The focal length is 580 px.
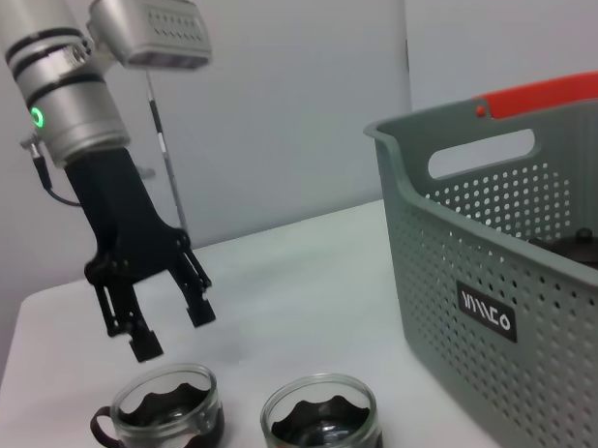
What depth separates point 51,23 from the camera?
427mm

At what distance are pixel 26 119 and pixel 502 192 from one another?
585mm

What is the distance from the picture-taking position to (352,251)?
73.4cm

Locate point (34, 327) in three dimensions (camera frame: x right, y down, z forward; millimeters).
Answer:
(-307, 120, 691)

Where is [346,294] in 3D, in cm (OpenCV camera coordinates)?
(5.2, 7.6, 62.9)

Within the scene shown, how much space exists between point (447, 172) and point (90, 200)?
565 millimetres

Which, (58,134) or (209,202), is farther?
(209,202)

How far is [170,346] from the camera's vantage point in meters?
0.593

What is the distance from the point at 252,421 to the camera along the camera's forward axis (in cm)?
46.3

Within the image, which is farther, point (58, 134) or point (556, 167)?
point (556, 167)

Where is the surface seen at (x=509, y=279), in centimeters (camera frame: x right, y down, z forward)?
(11.4, 3.0, 31.6)

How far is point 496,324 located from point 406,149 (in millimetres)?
196

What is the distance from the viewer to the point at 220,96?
811mm

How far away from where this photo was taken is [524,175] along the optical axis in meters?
0.544

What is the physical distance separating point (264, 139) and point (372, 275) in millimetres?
289

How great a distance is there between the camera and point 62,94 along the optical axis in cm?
43.0

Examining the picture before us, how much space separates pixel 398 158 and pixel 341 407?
18.0 cm

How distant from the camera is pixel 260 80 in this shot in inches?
32.22

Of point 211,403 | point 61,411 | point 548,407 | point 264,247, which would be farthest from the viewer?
point 264,247

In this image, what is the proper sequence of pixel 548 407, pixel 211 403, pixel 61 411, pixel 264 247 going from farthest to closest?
pixel 264 247
pixel 61 411
pixel 211 403
pixel 548 407

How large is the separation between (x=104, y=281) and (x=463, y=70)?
53.9 cm

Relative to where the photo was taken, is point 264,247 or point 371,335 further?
point 264,247

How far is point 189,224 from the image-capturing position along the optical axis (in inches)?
33.71
